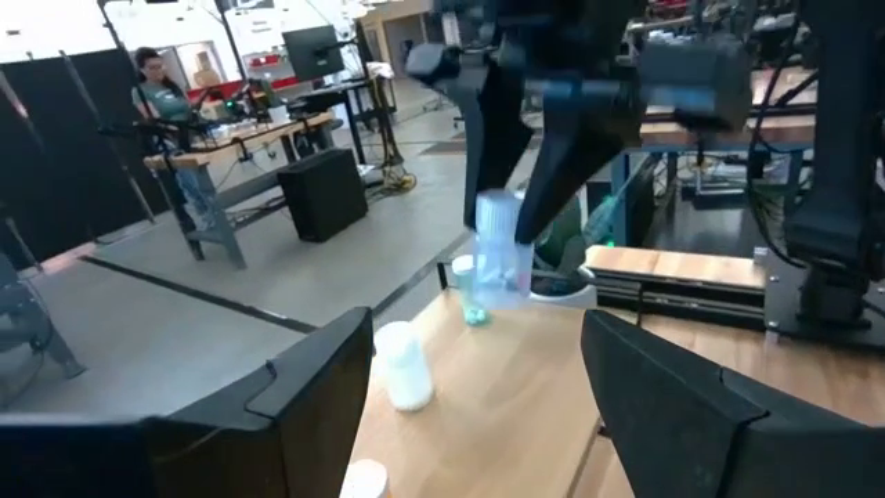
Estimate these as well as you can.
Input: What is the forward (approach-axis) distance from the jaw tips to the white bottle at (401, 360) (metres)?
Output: 0.175 m or so.
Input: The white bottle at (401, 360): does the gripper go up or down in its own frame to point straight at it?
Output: It's down.
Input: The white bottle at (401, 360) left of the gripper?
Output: Yes.
